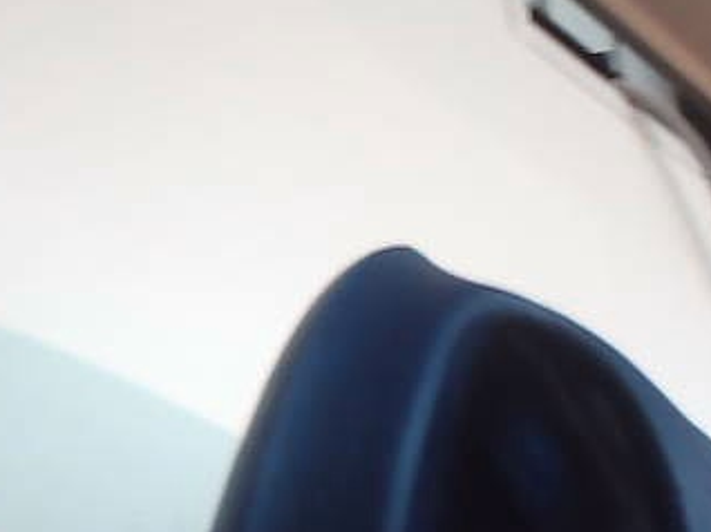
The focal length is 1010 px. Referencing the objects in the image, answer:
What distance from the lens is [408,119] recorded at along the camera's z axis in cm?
38.3

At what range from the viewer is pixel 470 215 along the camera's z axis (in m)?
0.389

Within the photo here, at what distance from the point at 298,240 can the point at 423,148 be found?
0.090 meters

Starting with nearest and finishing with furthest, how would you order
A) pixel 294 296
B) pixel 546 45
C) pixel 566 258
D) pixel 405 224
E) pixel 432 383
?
pixel 432 383, pixel 294 296, pixel 405 224, pixel 566 258, pixel 546 45

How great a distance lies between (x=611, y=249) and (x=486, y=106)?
0.301 feet

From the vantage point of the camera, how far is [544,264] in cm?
41.5

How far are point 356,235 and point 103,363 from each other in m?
0.114

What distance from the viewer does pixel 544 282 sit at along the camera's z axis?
409mm

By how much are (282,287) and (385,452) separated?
206mm

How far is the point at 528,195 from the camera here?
0.427m

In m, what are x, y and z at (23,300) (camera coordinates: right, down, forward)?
(-0.077, 0.008, 0.234)

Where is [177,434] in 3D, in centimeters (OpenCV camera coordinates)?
(-4.4, 4.2, 24.9)

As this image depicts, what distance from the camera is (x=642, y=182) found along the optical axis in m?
0.517

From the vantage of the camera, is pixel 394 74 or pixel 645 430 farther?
pixel 394 74

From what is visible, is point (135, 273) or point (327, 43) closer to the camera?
point (135, 273)

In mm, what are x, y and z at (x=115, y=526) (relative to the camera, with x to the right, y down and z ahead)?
(-55, 59, 226)

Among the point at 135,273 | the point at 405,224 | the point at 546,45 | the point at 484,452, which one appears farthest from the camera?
the point at 546,45

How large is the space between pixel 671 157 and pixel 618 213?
9.4cm

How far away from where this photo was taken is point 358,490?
3.60 inches

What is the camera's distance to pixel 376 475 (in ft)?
0.303

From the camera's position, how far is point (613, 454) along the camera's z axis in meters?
0.123

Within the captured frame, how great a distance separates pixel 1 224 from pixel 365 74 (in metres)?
0.171
